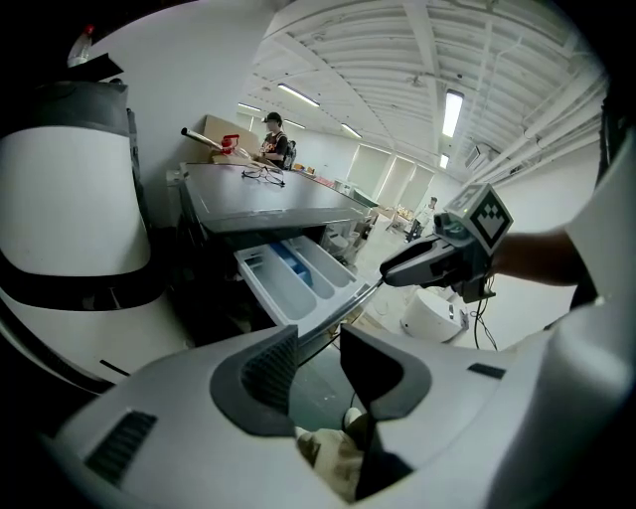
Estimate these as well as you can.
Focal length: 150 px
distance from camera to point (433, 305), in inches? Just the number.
53.8
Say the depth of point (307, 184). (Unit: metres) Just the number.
0.598
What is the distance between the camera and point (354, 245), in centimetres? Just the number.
50.2
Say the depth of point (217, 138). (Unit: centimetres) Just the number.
91.3
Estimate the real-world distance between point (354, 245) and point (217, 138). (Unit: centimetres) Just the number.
139.2
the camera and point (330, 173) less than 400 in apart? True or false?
true
